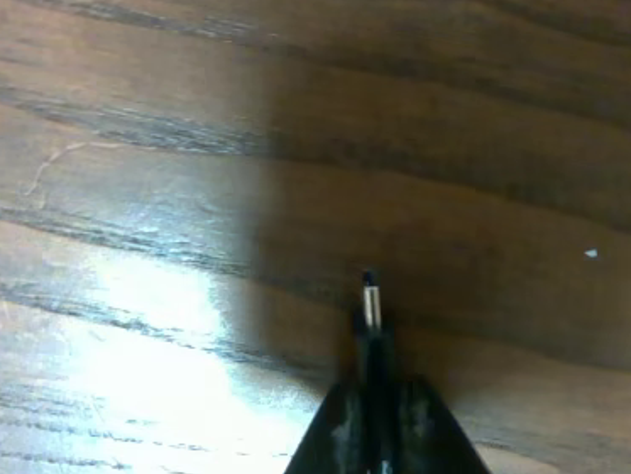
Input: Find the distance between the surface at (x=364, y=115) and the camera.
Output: approximately 8.3 centimeters
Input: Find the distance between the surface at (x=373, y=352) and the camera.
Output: approximately 9.2 centimeters
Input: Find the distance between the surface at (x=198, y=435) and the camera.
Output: approximately 10.1 centimeters
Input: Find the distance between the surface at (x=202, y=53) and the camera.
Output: approximately 8.2 centimeters
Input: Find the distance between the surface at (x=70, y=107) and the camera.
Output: approximately 8.6 centimeters
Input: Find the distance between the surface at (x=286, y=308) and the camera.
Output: approximately 9.3 centimeters
